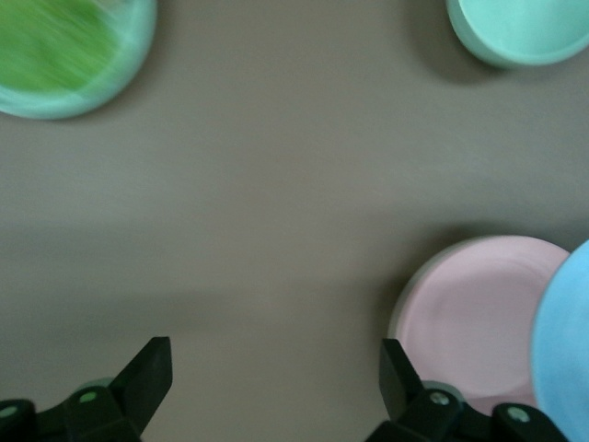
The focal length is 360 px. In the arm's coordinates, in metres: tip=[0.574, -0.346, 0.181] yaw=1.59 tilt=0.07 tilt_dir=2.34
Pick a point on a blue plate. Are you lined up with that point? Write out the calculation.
Blue plate: at (561, 322)
Spot straight below the gripper: (277, 283)
Offset right in the picture ≈ 0.207 m
Offset up in the picture ≈ -0.017 m
Picture right, in the arm's axes = (cos(yaw), sin(yaw)) = (cos(1.59), sin(1.59)) = (-0.019, 1.000)
Picture up, in the arm's axes = (-sin(yaw), cos(yaw)) = (-1.000, -0.019)
Move = offset right × picture right + offset up × picture up = 0.207 × (-0.019, 1.000) + (-0.017) × (-1.000, -0.019) = (0.013, 0.207) m
Goal = tip + move = (0.574, -0.346) + (0.013, 0.207) = (0.587, -0.139) m
Distance to move = √(0.013² + 0.207²) = 0.207 m
Lined up (within 0.02 m)? 0.207 ≥ 0.02, so no
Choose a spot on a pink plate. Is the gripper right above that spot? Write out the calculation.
Pink plate: at (463, 317)
Spot straight below the gripper: (277, 283)
Offset right in the picture ≈ 0.172 m
Offset up in the picture ≈ -0.033 m
Picture right, in the arm's axes = (cos(yaw), sin(yaw)) = (cos(1.59), sin(1.59)) = (-0.019, 1.000)
Picture up, in the arm's axes = (-sin(yaw), cos(yaw)) = (-1.000, -0.019)
Move = offset right × picture right + offset up × picture up = 0.172 × (-0.019, 1.000) + (-0.033) × (-1.000, -0.019) = (0.030, 0.173) m
Goal = tip + move = (0.574, -0.346) + (0.030, 0.173) = (0.604, -0.173) m
Distance to move = √(0.030² + 0.173²) = 0.176 m
Lined up (within 0.02 m)? 0.176 ≥ 0.02, so no
